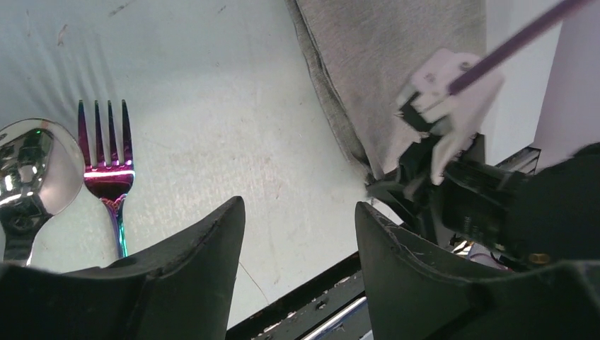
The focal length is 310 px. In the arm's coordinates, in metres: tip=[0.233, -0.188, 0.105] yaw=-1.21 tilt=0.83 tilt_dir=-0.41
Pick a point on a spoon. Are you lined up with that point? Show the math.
Spoon: at (40, 151)
Where the gripper would land if lowered vertically: (218, 161)
Offset right in the image ≈ -0.096 m
Offset up in the image ≈ 0.028 m
Image right, in the arm's axes = (cos(yaw), sin(yaw)) = (cos(-1.21), sin(-1.21)) = (0.353, -0.936)
Image up, in the arm's axes = (-sin(yaw), cos(yaw)) = (0.936, 0.353)
Move = offset right × image right + offset up × image up = -0.096 × (0.353, -0.936) + 0.028 × (0.936, 0.353) = (-0.008, 0.100) m
Target = tip + move = (0.233, -0.188) + (-0.008, 0.100) = (0.225, -0.088) m
Distance to move = √((-0.008)² + 0.100²) = 0.100 m
Lined up (within 0.02 m)? 0.100 ≥ 0.02, so no
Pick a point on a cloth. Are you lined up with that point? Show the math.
Cloth: at (367, 40)
Where the gripper would land if lowered vertically: (218, 161)
Offset right in the image ≈ 0.152 m
Offset up in the image ≈ 0.088 m
Image right, in the arm's axes = (cos(yaw), sin(yaw)) = (cos(-1.21), sin(-1.21)) = (0.353, -0.936)
Image up, in the arm's axes = (-sin(yaw), cos(yaw)) = (0.936, 0.353)
Move = offset right × image right + offset up × image up = 0.152 × (0.353, -0.936) + 0.088 × (0.936, 0.353) = (0.136, -0.111) m
Target = tip + move = (0.233, -0.188) + (0.136, -0.111) = (0.369, -0.299) m
Distance to move = √(0.136² + (-0.111)²) = 0.176 m
Lined up (within 0.02 m)? 0.176 ≥ 0.02, so no
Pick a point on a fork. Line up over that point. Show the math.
Fork: at (109, 176)
Where the gripper would land if lowered vertically: (218, 161)
Offset right in the image ≈ -0.070 m
Offset up in the image ≈ 0.004 m
Image right, in the arm's axes = (cos(yaw), sin(yaw)) = (cos(-1.21), sin(-1.21)) = (0.353, -0.936)
Image up, in the arm's axes = (-sin(yaw), cos(yaw)) = (0.936, 0.353)
Move = offset right × image right + offset up × image up = -0.070 × (0.353, -0.936) + 0.004 × (0.936, 0.353) = (-0.021, 0.067) m
Target = tip + move = (0.233, -0.188) + (-0.021, 0.067) = (0.212, -0.121) m
Distance to move = √((-0.021)² + 0.067²) = 0.070 m
Lined up already (within 0.02 m)? 0.070 ≥ 0.02, so no
